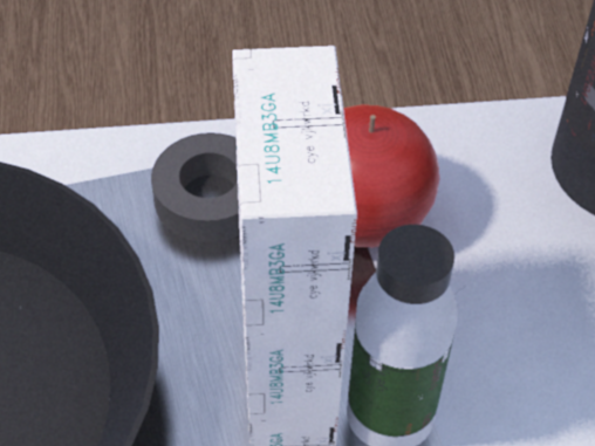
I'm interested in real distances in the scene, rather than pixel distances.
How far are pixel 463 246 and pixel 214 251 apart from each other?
132mm

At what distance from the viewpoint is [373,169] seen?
56.7 cm

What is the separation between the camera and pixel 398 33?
2065mm

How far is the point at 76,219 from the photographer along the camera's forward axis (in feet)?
1.903

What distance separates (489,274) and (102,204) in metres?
0.211

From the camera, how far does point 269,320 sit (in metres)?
0.455

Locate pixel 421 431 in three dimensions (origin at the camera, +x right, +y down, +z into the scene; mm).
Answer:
(57, 96, 536)

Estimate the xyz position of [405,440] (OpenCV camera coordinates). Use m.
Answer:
(0.050, 0.101, 0.536)

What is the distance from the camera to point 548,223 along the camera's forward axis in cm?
63.0

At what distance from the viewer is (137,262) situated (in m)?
0.553

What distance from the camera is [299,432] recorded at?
530 millimetres

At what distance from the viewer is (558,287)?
23.79 inches
